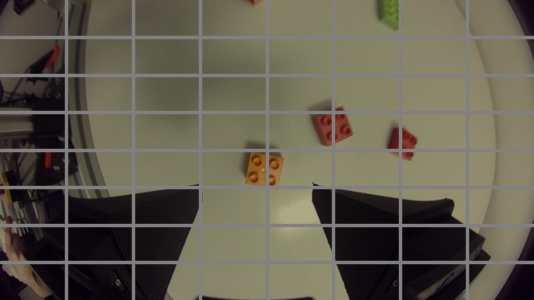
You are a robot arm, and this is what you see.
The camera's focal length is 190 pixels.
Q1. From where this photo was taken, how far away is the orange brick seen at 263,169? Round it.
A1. 0.17 m.

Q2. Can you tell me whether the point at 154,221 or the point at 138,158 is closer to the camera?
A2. The point at 154,221.

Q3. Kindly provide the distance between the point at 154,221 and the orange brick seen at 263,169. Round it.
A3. 0.12 m.

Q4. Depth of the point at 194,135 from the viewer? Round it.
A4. 0.19 m.

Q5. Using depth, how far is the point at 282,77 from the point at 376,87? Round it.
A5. 0.12 m.

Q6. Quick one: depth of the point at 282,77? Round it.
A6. 0.19 m.

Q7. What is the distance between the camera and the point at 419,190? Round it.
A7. 0.20 m.

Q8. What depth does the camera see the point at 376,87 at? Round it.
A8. 0.19 m.

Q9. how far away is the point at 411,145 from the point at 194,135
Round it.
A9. 0.25 m.

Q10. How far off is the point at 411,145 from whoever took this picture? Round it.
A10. 0.17 m.

